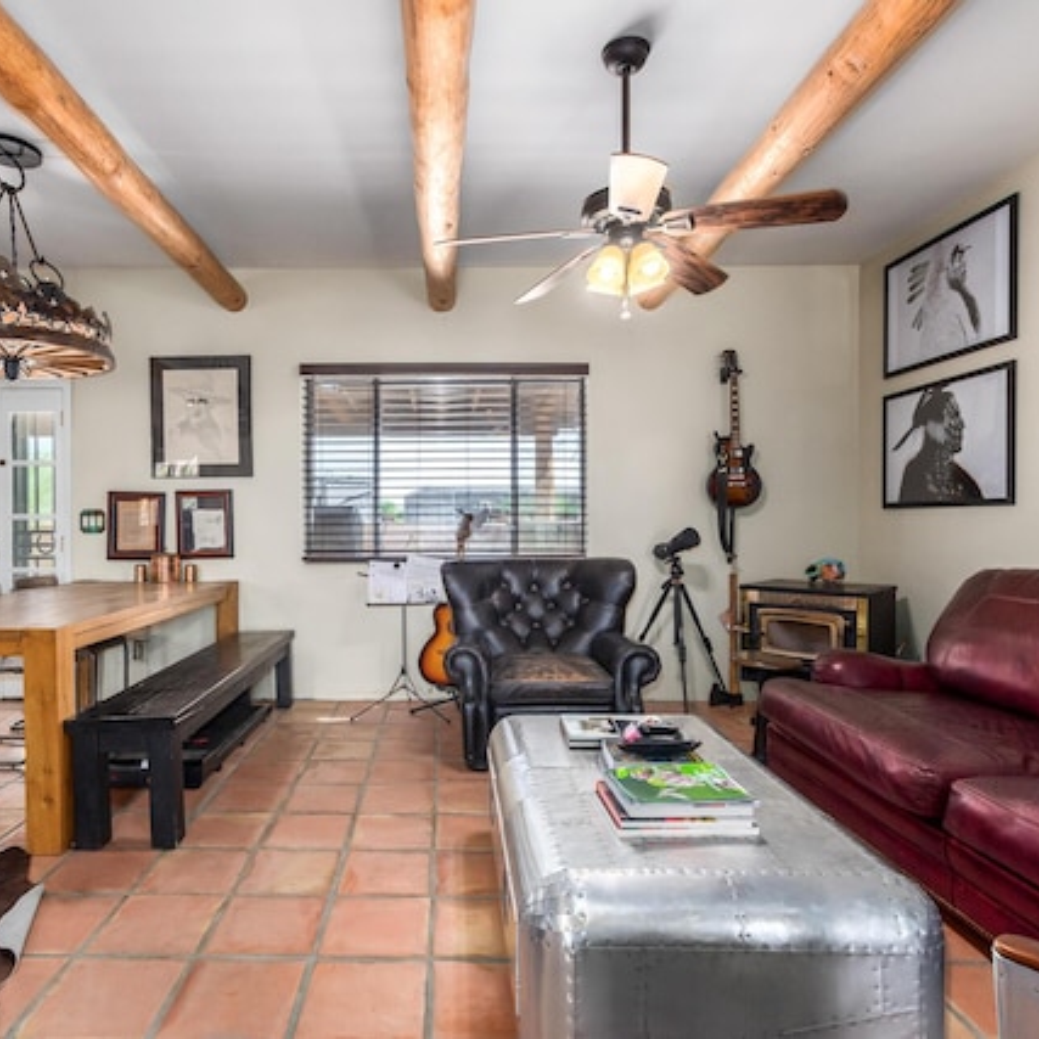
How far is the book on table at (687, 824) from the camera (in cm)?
146.2
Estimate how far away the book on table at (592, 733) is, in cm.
212.6
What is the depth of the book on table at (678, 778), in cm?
154.7
